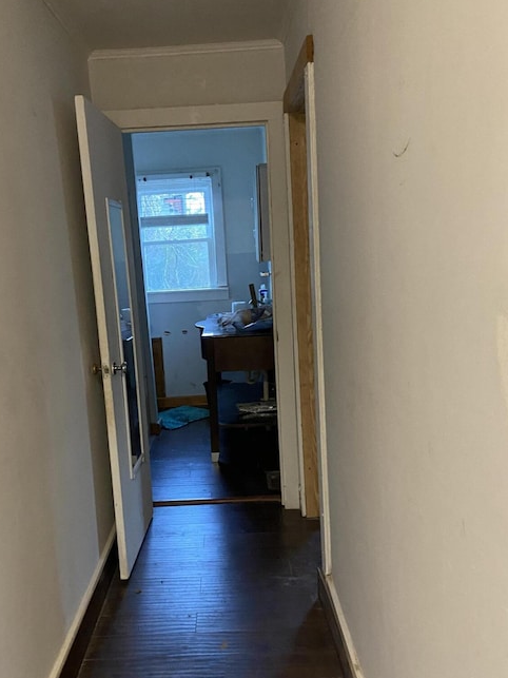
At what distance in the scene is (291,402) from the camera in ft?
10.2

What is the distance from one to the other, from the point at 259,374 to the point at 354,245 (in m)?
3.95

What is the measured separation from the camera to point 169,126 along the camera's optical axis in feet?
9.54

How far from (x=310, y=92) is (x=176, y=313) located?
3644 mm

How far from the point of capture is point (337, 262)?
175 cm

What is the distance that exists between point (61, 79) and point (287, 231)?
3.91ft

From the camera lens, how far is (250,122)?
2928mm

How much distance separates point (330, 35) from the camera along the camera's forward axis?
1.72m

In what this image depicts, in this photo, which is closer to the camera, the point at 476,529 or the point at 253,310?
the point at 476,529

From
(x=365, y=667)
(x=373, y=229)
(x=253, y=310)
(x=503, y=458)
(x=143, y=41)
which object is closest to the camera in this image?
(x=503, y=458)

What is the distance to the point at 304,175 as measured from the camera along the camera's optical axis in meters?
2.84

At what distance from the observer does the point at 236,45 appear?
290cm

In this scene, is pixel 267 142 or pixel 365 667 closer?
pixel 365 667

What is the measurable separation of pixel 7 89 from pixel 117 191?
989mm

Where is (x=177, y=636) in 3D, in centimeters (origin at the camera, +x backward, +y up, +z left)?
(-212, -107, 27)

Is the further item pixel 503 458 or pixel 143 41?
pixel 143 41

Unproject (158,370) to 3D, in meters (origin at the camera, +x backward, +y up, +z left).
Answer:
(-5.48, -0.29, 0.87)

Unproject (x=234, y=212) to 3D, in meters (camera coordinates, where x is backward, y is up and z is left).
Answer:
(-5.52, 1.13, 0.18)

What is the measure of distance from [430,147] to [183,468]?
3181 mm

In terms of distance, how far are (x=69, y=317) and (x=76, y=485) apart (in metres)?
0.61

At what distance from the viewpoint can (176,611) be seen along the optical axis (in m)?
2.28

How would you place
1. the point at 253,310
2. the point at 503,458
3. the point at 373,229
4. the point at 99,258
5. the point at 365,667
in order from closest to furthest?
the point at 503,458 → the point at 373,229 → the point at 365,667 → the point at 99,258 → the point at 253,310

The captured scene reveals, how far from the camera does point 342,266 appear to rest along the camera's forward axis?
1.69 meters
